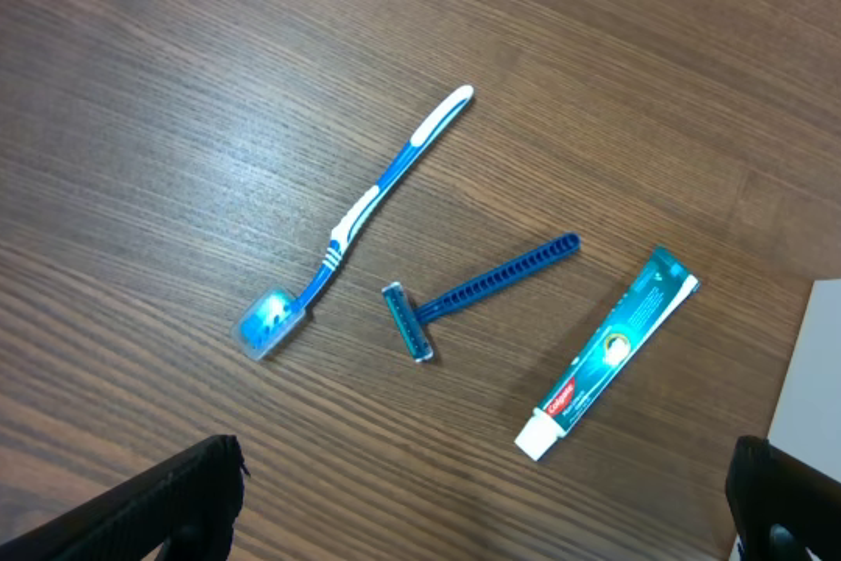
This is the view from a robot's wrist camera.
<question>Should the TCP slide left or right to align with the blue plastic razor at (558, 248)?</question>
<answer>Right.</answer>
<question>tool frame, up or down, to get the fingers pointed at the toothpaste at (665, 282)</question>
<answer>Down.</answer>
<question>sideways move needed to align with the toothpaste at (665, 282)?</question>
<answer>Right 10.5 centimeters.</answer>
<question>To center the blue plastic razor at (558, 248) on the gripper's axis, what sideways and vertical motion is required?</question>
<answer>Right 4.0 centimeters, down 3.7 centimeters.</answer>
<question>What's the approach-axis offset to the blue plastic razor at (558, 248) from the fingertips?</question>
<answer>19.6 centimeters.</answer>
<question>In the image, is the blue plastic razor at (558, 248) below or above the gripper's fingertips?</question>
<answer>Above.</answer>
